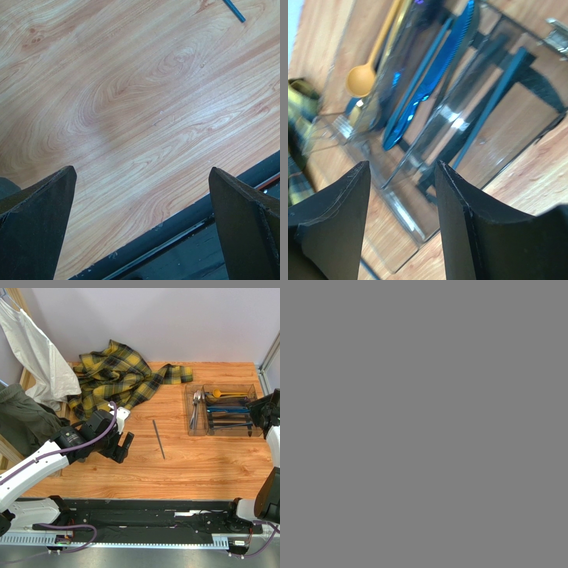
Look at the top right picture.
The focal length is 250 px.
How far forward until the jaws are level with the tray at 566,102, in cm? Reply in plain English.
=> The along-axis distance from the fingertips to the tray at 566,102 works out to 8.4 centimeters.
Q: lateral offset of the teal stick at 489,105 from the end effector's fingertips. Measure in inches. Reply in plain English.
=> To line the gripper up with the teal stick at 489,105, it needs to move 3.6 inches to the right.
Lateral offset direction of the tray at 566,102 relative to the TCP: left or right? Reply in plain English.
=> From the hand's current position, the tray at 566,102 is to the right.
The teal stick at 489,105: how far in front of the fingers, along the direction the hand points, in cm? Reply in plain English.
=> Measured along the approach axis, the fingertips are short of the teal stick at 489,105 by 11.3 centimeters.
